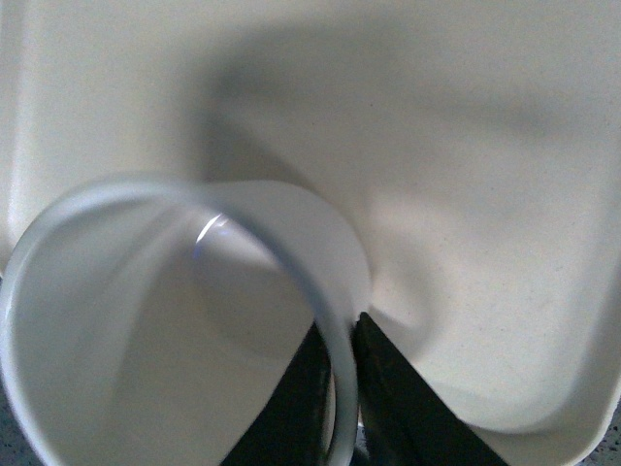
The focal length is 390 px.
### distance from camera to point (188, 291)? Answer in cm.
17.4 cm

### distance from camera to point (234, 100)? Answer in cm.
17.3 cm

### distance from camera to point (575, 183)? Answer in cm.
13.7 cm

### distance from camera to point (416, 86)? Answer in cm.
15.0 cm

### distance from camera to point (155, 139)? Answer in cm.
18.6 cm

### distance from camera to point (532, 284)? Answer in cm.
14.4 cm

